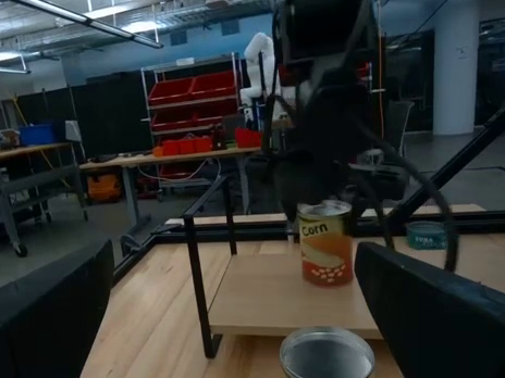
distance left right from fingers to the can at [325, 354]?
right: 77mm
How much reach is still needed along the approach axis to get level with the can at [325, 354]?
around 114mm
How much higher or lower than the tool line is the can at [325, 354], as seen by the wrist camera?
down: 147mm
